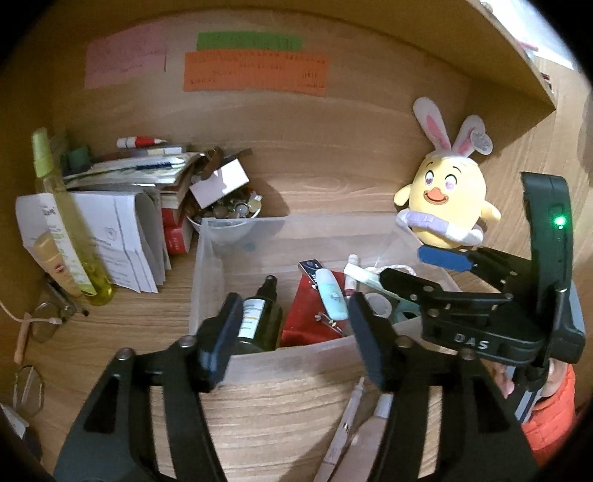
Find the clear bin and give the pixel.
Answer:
(296, 356)

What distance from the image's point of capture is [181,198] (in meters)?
0.247

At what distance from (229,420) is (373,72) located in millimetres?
478

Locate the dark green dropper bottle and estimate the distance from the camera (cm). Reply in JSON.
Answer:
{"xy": [257, 319], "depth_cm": 18.6}

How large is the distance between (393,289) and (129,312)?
282 millimetres

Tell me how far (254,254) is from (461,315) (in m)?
0.235

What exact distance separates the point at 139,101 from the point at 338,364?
41.7cm

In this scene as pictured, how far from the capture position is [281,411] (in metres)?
0.159

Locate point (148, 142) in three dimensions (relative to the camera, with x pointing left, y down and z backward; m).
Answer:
(0.209, -0.137, -0.251)

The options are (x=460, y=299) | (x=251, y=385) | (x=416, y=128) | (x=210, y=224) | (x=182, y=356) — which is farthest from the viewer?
(x=416, y=128)

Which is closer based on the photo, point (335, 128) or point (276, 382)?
point (276, 382)

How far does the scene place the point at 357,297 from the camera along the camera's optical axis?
11.1 centimetres

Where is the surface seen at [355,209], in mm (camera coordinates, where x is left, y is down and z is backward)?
(-116, -60, -438)

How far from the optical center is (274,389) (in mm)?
175

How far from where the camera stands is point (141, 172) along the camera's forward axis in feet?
0.626

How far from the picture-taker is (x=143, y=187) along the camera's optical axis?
180 mm

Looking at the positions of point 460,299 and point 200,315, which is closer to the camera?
point 460,299

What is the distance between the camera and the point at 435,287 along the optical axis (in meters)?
0.134

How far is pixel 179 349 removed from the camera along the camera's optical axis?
0.232ft
